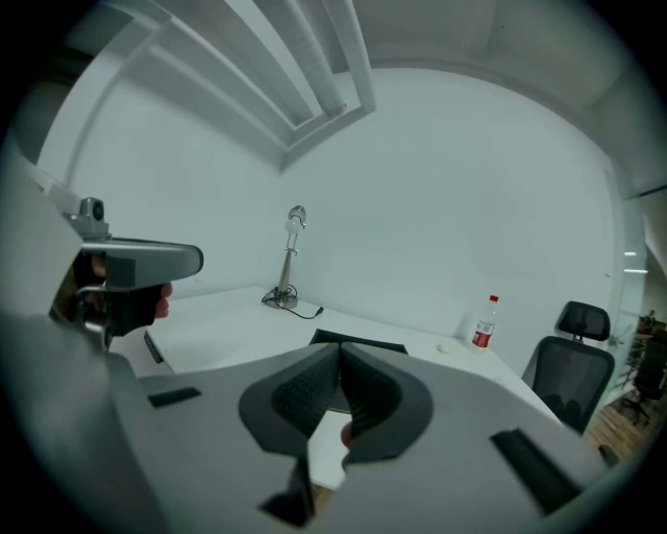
- Point (199, 317) vs point (408, 229): is the first one nearer the camera? Write 1 for yes and 0 for no.
- 1
- Say which is more distant from the camera: point (339, 264) or point (228, 349).
- point (339, 264)
- Depth-wise, point (201, 306) or point (435, 265): which comes first?
- point (201, 306)
- What's the z-distance of point (422, 156) from the camera?
- about 0.621 m
- Determine the distance from point (422, 156) to point (201, 306).
- about 1.146 m
